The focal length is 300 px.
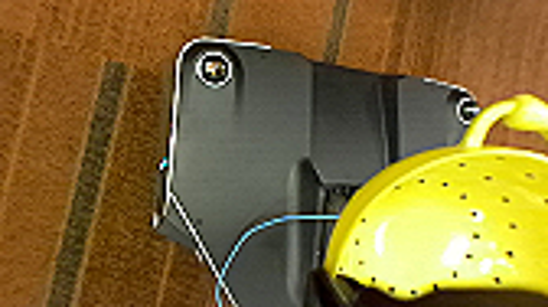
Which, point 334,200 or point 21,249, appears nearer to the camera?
point 334,200

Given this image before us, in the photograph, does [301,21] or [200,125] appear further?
[301,21]

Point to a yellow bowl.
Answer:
(445, 223)

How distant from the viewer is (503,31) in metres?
1.098

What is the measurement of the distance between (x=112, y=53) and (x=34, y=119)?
0.215m

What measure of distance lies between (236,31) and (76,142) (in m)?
0.458

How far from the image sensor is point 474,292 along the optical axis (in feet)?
0.306

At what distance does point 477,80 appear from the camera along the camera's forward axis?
3.501ft

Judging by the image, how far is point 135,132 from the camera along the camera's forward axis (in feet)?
2.265

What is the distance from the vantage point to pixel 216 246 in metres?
0.411

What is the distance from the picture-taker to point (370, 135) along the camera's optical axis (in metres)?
0.562

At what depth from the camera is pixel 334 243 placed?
0.420 ft

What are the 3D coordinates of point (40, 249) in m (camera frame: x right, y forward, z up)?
(-0.504, 0.640, -0.208)

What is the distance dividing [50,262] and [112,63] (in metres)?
0.460

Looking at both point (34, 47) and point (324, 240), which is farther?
point (34, 47)

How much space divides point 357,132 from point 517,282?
43.2 cm

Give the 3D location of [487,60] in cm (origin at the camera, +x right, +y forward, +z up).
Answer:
(78.0, 107.8, 34.0)

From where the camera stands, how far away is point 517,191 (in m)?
0.125
